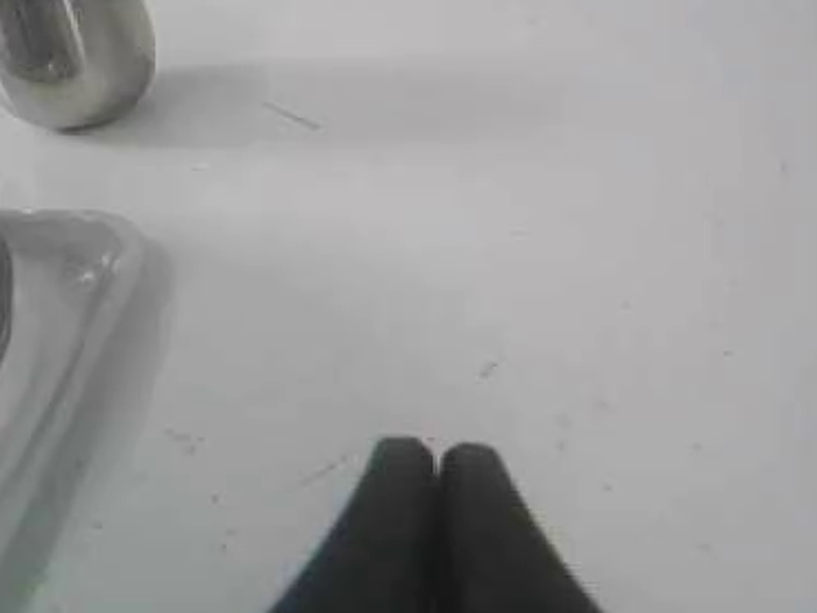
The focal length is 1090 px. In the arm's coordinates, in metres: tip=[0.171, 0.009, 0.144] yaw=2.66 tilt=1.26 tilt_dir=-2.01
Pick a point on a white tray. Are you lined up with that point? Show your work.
White tray: pixel (63, 409)
Going straight down, the gripper lands: below the image
Offset right in the image: about -0.138 m
Offset up in the image: about 0.171 m
Image right, in the arm's axes = (cos(yaw), sin(yaw)) = (cos(2.66), sin(2.66)) = (-0.886, 0.463)
Image up, in the arm's axes = (-sin(yaw), cos(yaw)) = (-0.463, -0.886)
Move = offset right * image right + offset up * image up = -0.138 * (-0.886, 0.463) + 0.171 * (-0.463, -0.886) = (0.043, -0.215) m
New position = tip + move = (0.171, 0.009) + (0.043, -0.215) = (0.214, -0.206) m
Distance to move = sqrt(0.043^2 + (-0.215)^2) = 0.219 m
Lined up (within 0.02 m)? 0.219 >= 0.02, so no
